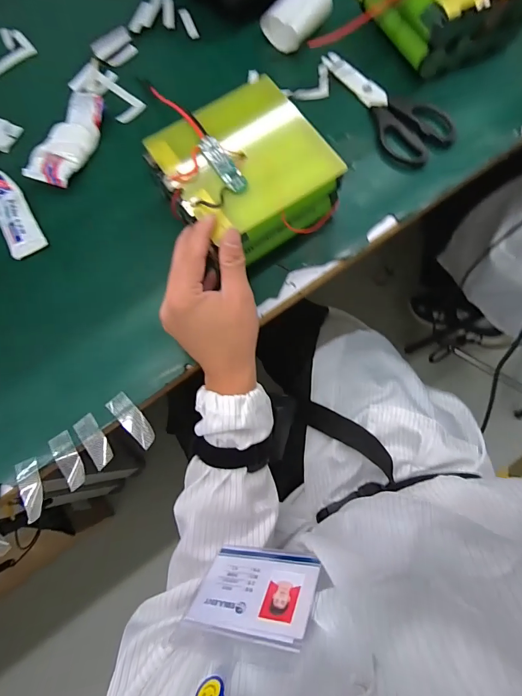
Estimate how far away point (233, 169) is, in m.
0.337
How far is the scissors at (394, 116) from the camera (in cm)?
43.9
